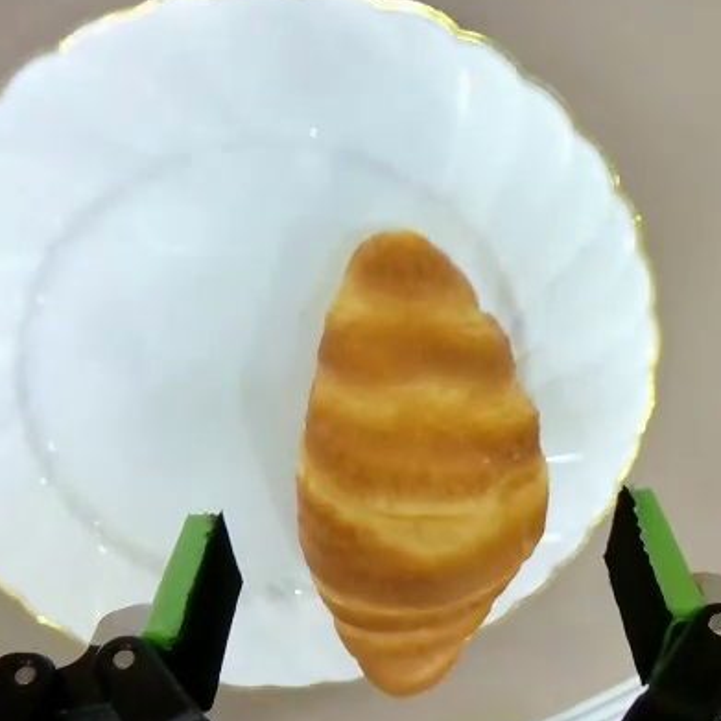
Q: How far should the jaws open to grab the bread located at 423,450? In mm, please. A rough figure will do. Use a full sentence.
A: The real-world width of the bread located at 423,450 is close to 65 mm.
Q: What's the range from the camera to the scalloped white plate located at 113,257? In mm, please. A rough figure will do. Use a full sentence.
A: The camera sees the scalloped white plate located at 113,257 at a depth of 164 mm.
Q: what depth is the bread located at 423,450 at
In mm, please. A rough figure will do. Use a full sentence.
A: The distance from the camera to the bread located at 423,450 comes out to 155 mm.
